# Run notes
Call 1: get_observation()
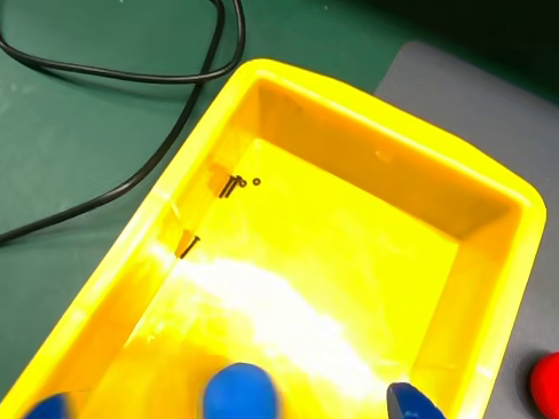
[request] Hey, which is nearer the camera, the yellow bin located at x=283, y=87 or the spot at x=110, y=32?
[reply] the yellow bin located at x=283, y=87
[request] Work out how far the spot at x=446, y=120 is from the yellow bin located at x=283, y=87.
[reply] 10.4 cm
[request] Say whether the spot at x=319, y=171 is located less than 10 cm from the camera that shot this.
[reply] no
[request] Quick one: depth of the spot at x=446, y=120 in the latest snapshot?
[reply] 22.6 cm
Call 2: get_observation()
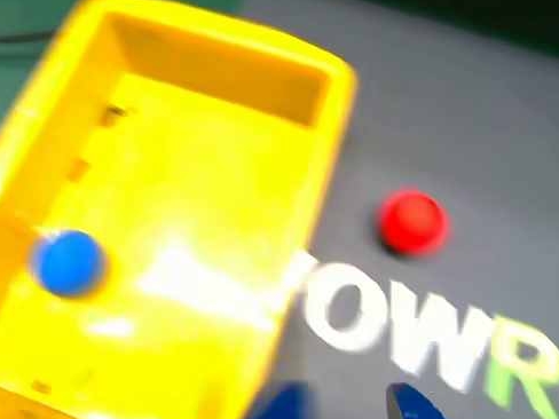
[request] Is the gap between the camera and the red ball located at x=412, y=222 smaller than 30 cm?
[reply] yes
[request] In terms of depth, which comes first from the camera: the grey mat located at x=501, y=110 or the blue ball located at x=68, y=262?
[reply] the blue ball
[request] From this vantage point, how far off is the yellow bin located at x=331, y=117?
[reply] 20.2 cm
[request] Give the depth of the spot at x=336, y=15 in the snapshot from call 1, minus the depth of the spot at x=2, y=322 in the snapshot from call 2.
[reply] 4.2 cm
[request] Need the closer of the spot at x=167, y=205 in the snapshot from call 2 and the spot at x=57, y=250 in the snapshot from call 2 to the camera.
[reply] the spot at x=57, y=250 in the snapshot from call 2
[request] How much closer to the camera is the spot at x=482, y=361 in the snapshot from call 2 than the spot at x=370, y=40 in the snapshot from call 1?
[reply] 3.2 cm
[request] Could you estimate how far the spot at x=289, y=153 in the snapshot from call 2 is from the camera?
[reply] 24.2 cm
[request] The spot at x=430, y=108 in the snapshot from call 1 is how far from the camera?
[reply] 22.8 cm
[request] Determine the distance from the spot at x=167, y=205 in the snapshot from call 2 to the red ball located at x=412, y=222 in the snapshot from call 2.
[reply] 13.6 cm
